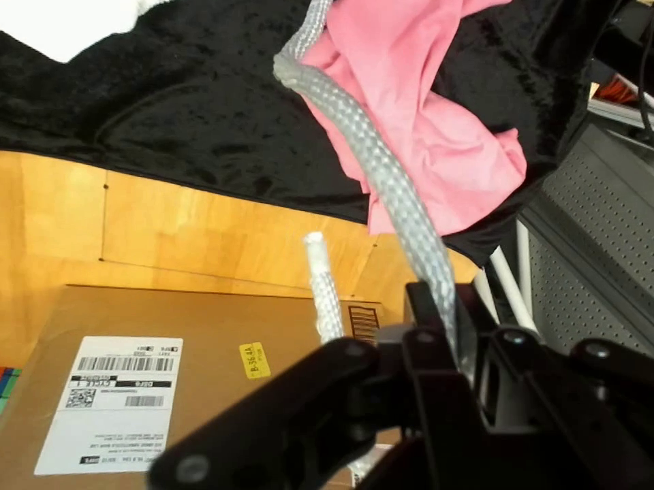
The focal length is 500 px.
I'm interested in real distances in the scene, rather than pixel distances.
From pixel (492,295) to pixel (1,20) it is 110 cm.
distance from pixel (35,389) to pixel (306,204) is roughly 32 cm
The camera is separated from pixel (306,111) by 49 cm.
The photo places pixel (262,281) at a depth of 63 cm.
Pixel (1,20) appears at a camera distance of 41 cm.
Relative to the camera, pixel (146,85) sits at a depth of 46 cm.
The estimated distance from pixel (146,85) to pixel (306,111) is 15 cm.
The depth of pixel (306,204) is 56 cm.
